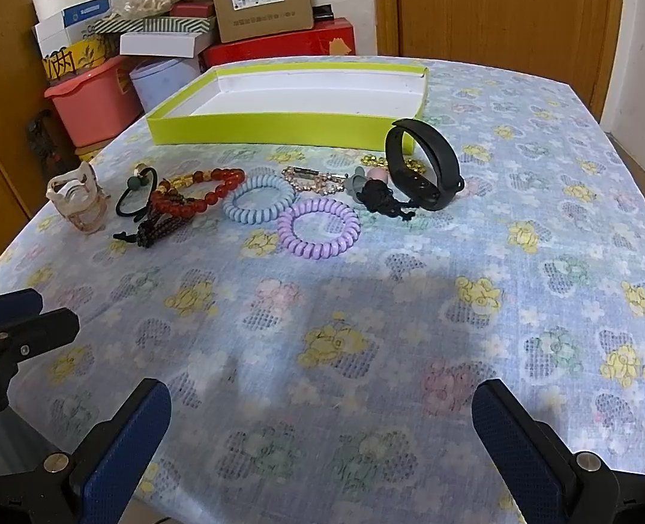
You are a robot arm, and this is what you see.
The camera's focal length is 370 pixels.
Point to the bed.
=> I can't find the bed in this picture.
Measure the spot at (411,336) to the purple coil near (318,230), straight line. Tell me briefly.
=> It's about 95 mm.
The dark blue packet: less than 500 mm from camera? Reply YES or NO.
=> I can't find the dark blue packet in this picture.
